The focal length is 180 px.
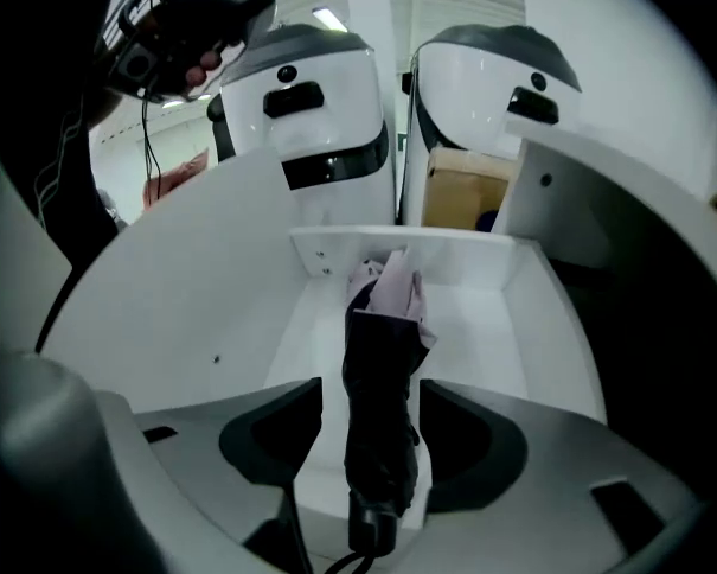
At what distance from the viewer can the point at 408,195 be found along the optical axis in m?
0.685

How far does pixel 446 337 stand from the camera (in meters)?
0.181

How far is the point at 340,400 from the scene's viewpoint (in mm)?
156

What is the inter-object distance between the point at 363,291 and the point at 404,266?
51 millimetres

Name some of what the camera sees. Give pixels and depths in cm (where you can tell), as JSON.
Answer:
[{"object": "folded black umbrella", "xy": [379, 390]}, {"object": "drawer floor", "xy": [492, 331], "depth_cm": 17.6}]

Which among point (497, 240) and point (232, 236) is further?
point (497, 240)

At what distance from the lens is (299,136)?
43.6cm

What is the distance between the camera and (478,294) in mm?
209

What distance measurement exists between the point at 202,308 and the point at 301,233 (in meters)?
0.139

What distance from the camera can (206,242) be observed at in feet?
0.381

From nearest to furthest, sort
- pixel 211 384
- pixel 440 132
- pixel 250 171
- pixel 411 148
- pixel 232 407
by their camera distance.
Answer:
pixel 232 407 → pixel 211 384 → pixel 250 171 → pixel 440 132 → pixel 411 148

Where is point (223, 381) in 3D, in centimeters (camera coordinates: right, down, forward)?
(-12.0, 8.3, 12.6)

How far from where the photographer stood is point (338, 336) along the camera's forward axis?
0.646 ft

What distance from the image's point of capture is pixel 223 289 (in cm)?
13.3

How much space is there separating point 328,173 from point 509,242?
53.6cm

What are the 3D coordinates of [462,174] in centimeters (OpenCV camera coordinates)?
(16.6, -18.2, 23.5)

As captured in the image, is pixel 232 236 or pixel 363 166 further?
pixel 363 166

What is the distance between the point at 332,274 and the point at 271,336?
11.3 cm
